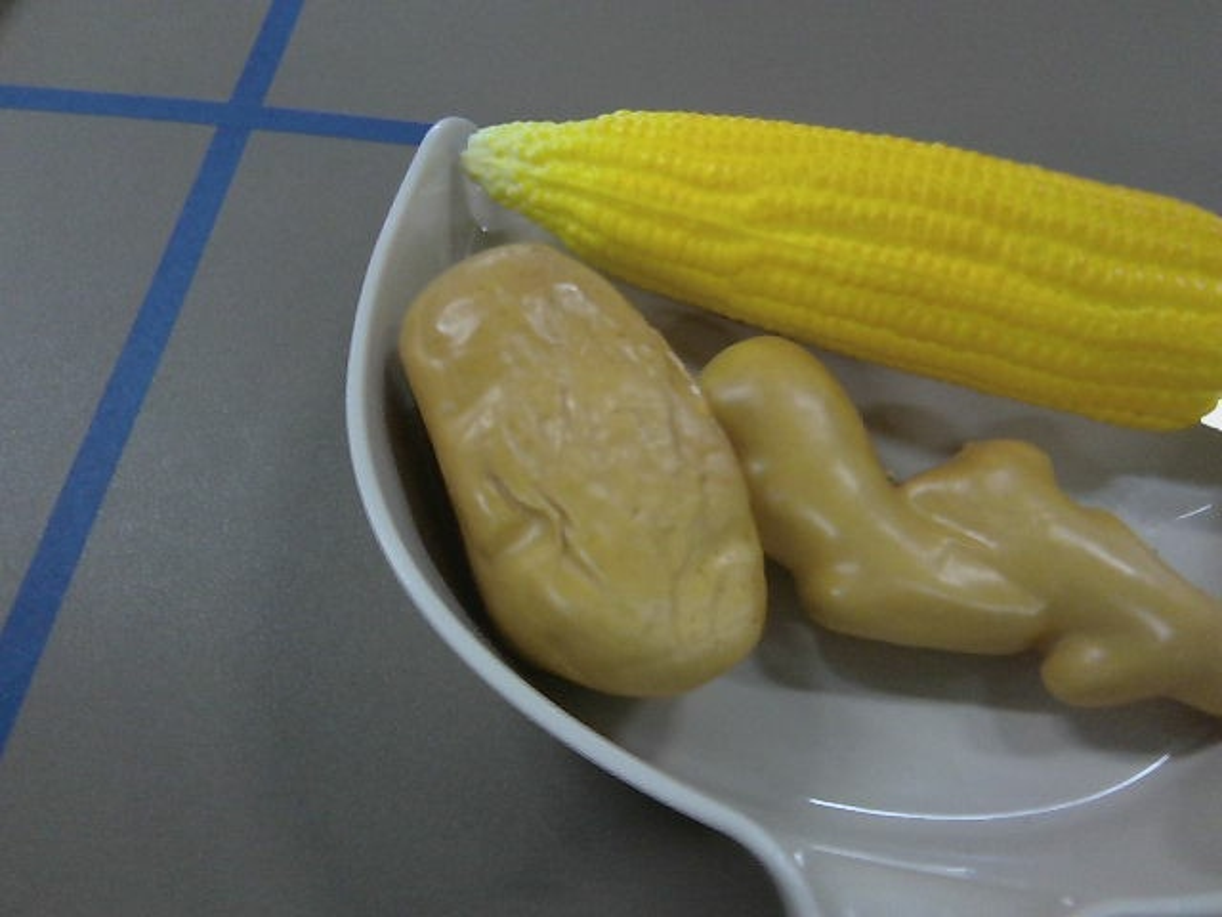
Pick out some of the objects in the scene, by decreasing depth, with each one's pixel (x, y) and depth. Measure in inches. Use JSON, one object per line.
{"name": "white bowl", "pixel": [867, 778], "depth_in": 7.2}
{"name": "yellow corn cob", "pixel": [990, 274], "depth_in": 7.1}
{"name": "brown ginger root", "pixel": [982, 551], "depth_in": 6.8}
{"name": "brown potato", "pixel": [600, 503], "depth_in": 5.9}

